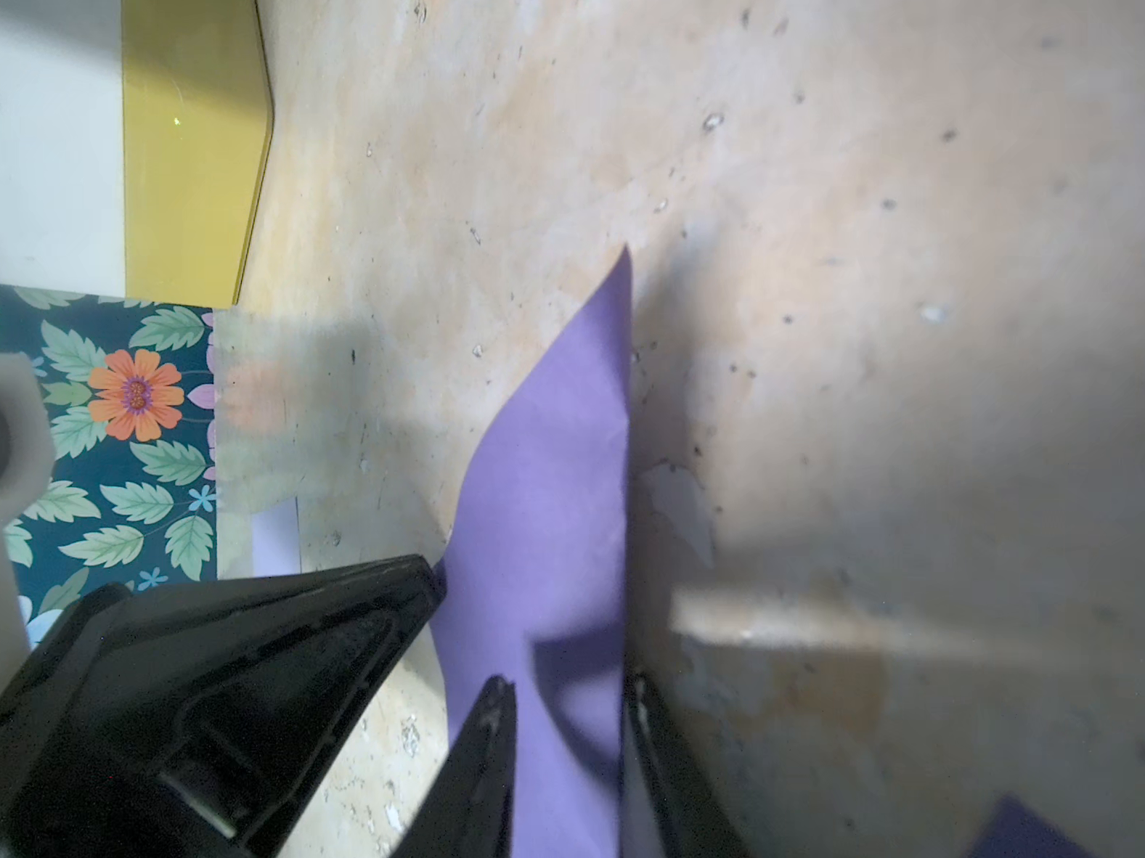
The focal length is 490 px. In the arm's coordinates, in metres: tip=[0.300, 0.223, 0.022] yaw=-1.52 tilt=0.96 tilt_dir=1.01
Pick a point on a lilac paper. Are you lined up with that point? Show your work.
Lilac paper: at (528, 621)
Spot straight below the gripper: (581, 690)
Gap right in the picture ≈ -0.017 m
Gap up in the picture ≈ 0.009 m
Picture right, in the arm's axes = (cos(yaw), sin(yaw)) = (cos(-1.52), sin(-1.52)) = (0.051, -0.999)
Picture up, in the arm's axes = (-sin(yaw), cos(yaw)) = (0.999, 0.051)
Move = gap right · picture right + gap up · picture up = -0.017 · (0.051, -0.999) + 0.009 · (0.999, 0.051) = (0.008, 0.017) m
New position = tip + move = (0.300, 0.223) + (0.008, 0.017) = (0.308, 0.240) m
Distance to move = √(0.008² + 0.017²) = 0.019 m
Lined up (within 0.02 m)? 0.019 < 0.02, so yes
